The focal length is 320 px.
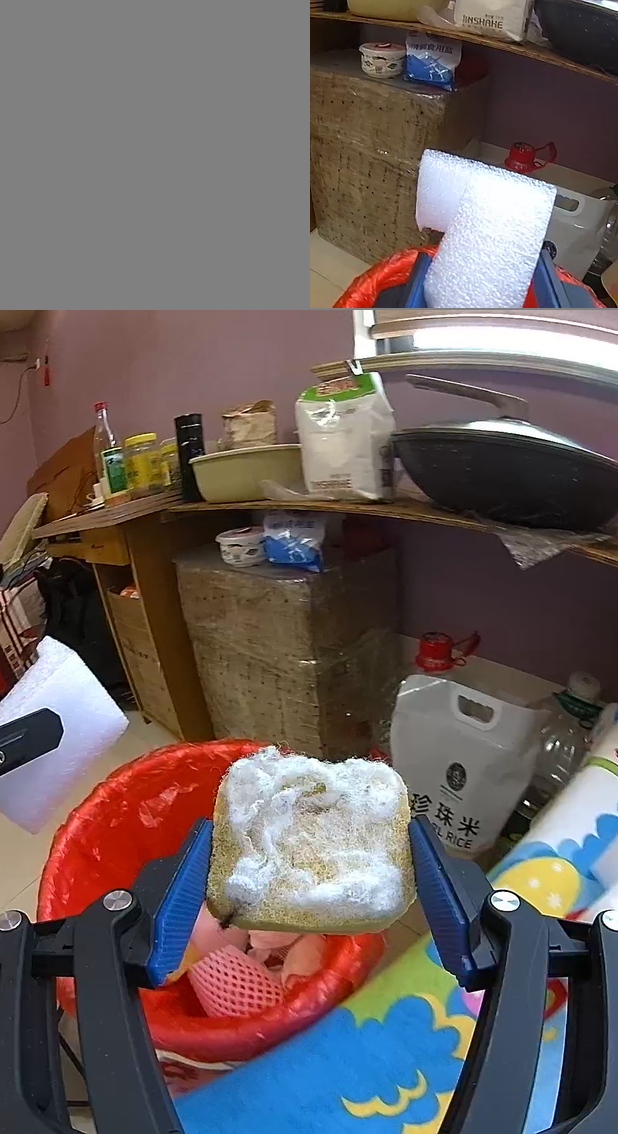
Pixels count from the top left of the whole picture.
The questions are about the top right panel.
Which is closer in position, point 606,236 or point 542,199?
point 542,199

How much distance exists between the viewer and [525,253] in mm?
104

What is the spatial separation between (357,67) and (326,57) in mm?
129

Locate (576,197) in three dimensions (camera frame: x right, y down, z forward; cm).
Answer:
(23.7, 8.8, 63.2)

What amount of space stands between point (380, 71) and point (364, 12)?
13.4 cm

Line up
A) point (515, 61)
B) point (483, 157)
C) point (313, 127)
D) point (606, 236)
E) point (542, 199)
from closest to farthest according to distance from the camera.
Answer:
1. point (542, 199)
2. point (606, 236)
3. point (313, 127)
4. point (515, 61)
5. point (483, 157)

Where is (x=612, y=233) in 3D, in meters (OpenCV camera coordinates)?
(0.344, 0.180, 0.659)

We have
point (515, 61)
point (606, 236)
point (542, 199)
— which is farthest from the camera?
point (515, 61)

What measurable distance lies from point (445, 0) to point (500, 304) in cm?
58.3

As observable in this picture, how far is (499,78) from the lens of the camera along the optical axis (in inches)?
32.83

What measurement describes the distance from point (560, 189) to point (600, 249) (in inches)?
6.98

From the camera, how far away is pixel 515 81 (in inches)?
32.36

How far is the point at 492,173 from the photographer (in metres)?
0.133

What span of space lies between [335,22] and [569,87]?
2.132 ft

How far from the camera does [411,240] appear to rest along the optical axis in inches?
29.52

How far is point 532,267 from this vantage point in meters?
0.100

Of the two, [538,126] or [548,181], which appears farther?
[538,126]

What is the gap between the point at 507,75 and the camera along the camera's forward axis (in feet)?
2.700

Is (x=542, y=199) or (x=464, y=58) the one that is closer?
(x=542, y=199)

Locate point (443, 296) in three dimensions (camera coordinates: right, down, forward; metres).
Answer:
(-0.007, 0.045, 0.093)

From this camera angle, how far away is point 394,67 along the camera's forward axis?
0.604 m

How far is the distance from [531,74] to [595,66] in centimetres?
32.6

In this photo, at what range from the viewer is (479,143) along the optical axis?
880 millimetres
